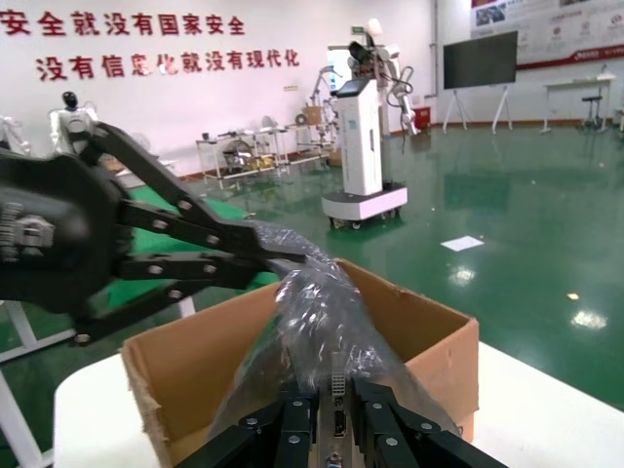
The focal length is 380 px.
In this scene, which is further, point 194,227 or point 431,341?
point 431,341

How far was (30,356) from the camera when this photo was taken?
209.2cm

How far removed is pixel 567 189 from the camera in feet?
11.503

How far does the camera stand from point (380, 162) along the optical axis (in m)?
3.300

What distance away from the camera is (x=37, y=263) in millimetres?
178

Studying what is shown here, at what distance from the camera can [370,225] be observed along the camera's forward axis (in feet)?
10.881

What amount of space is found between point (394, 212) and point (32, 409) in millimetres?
2880

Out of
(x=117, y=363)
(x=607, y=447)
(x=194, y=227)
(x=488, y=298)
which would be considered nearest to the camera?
(x=194, y=227)

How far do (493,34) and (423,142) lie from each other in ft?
6.216

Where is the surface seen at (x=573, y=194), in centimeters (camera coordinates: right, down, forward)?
(232.0, -37.5, 337.9)

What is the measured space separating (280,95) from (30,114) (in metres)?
3.374

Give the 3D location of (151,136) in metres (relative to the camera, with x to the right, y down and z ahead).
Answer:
(-2.327, -1.440, 5.450)

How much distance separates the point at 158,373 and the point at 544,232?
9.600 ft

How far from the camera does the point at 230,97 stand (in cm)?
575.7

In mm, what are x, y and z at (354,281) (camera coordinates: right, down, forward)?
(58, 64, 551)

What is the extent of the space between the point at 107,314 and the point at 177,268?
45 mm

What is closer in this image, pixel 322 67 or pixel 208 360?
pixel 208 360

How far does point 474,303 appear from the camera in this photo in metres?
2.000

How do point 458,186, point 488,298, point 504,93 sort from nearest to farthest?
1. point 488,298
2. point 458,186
3. point 504,93

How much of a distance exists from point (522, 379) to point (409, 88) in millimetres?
2859

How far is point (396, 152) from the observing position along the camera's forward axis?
6.046 meters

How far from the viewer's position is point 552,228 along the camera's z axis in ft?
9.057
